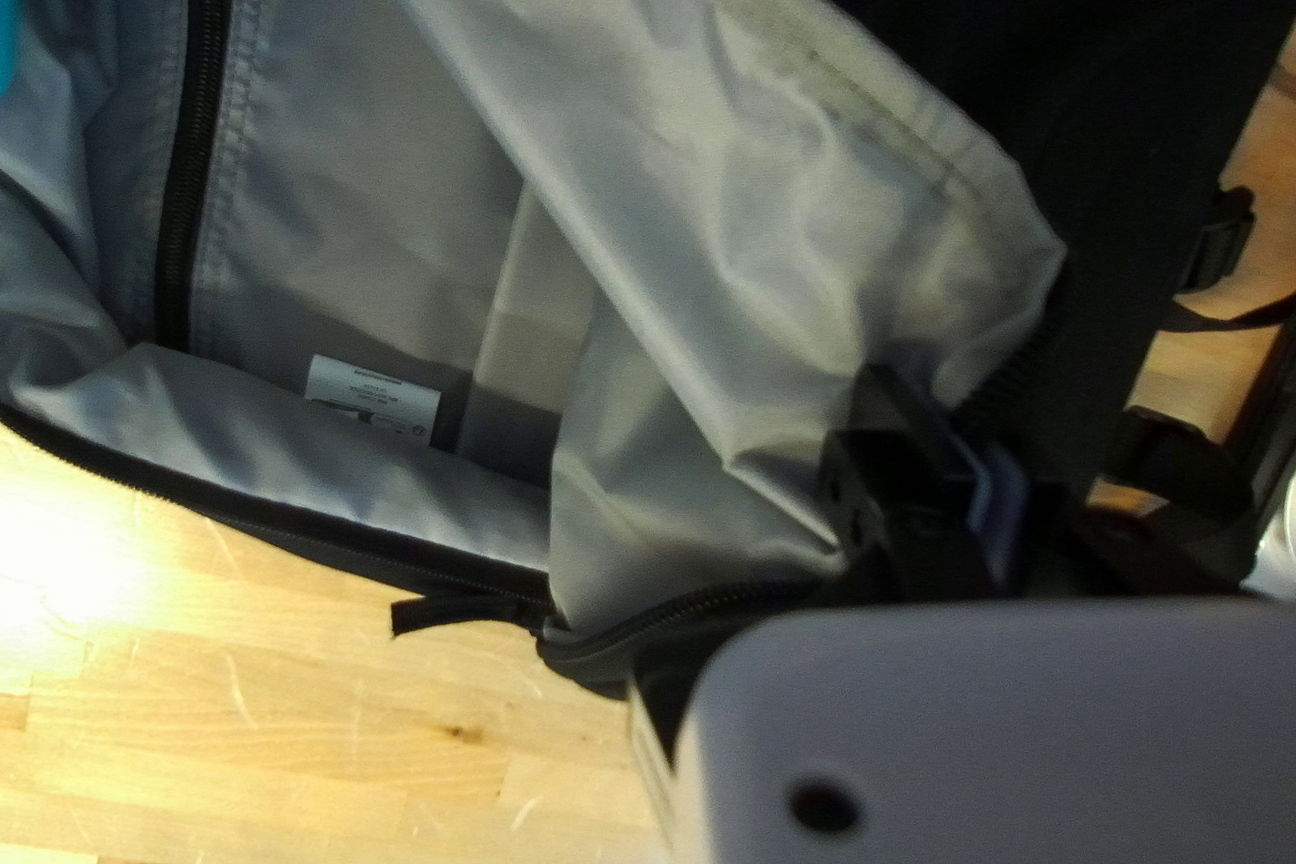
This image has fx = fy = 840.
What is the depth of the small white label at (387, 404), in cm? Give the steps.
Actual size ≈ 4.4 cm
Edges: (307, 380), (434, 419)
Size in the image = sqrt((434 - 307)^2 + (419 - 380)^2) = 133 px
Depth = focal length * actual size / size in the image = 840 * 4.4 / 133 = 27.8 cm
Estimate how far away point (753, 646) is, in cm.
7.9
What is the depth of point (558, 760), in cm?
38.4
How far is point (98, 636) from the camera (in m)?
0.339
